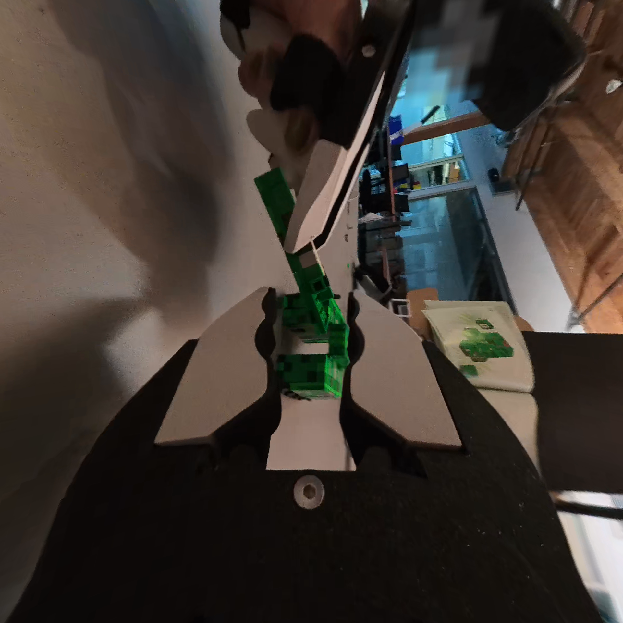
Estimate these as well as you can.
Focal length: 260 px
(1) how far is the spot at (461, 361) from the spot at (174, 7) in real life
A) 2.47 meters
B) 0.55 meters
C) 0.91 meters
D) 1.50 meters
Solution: B)
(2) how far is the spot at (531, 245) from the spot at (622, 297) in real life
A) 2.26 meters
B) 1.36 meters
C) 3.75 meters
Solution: B)
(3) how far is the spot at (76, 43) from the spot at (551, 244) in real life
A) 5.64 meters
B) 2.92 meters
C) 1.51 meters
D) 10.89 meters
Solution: A)
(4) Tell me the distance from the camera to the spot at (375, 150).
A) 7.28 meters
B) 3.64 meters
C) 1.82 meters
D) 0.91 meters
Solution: B)
